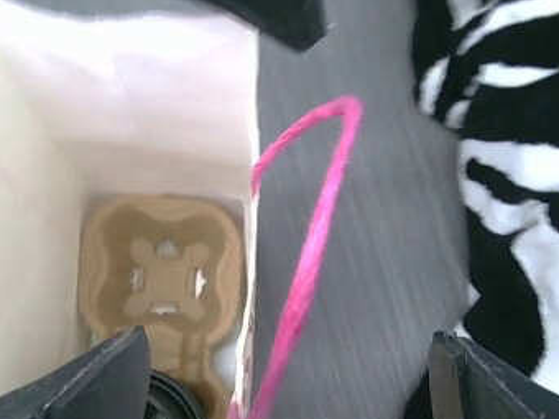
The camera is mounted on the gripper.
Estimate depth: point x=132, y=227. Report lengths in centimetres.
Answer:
Estimated at 45.1 centimetres.
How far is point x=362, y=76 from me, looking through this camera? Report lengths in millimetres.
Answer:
It's 541 millimetres away.
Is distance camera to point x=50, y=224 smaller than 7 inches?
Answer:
Nope.
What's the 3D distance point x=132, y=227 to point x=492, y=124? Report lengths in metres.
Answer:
My estimate is 0.254 metres.
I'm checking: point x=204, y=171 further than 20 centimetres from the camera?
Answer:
Yep.
